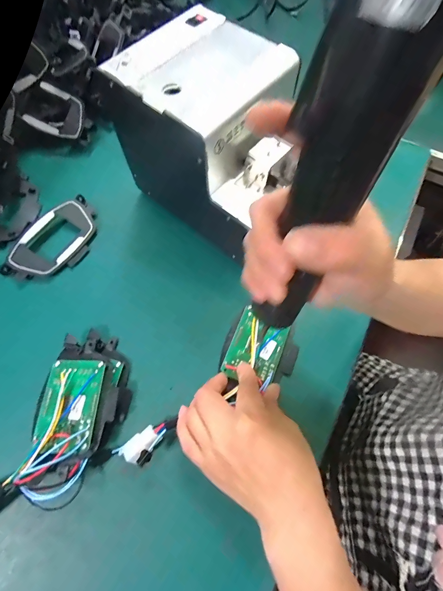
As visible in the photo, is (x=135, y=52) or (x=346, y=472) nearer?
(x=135, y=52)

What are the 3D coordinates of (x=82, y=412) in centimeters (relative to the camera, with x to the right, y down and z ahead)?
(-12.1, 10.2, 25.4)

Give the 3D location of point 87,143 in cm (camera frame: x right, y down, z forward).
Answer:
(-18.6, -21.0, 40.4)

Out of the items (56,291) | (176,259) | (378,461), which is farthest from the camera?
(176,259)

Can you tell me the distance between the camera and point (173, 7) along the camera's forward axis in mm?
538

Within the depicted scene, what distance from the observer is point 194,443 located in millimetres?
227

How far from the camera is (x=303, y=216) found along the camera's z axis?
150 millimetres

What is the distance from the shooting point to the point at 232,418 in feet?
0.70

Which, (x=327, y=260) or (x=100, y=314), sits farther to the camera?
(x=100, y=314)

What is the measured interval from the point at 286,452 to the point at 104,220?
0.35 metres

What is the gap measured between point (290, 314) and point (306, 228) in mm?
72

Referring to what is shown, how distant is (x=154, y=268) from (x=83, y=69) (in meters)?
0.27

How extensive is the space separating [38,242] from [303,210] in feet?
1.02

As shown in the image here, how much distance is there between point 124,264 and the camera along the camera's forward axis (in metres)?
0.40

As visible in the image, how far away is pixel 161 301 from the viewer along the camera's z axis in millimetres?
403

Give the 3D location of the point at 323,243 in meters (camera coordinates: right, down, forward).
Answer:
(0.046, -0.024, 0.131)

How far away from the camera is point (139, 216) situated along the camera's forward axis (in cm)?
40.3

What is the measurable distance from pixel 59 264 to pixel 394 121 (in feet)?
1.09

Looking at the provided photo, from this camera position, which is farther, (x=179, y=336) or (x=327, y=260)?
(x=179, y=336)

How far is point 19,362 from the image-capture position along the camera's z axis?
318 millimetres

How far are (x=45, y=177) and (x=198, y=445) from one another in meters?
0.38

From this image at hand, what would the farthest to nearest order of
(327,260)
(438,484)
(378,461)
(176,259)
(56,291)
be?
(176,259) → (56,291) → (378,461) → (438,484) → (327,260)

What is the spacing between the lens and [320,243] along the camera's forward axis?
13.2 centimetres
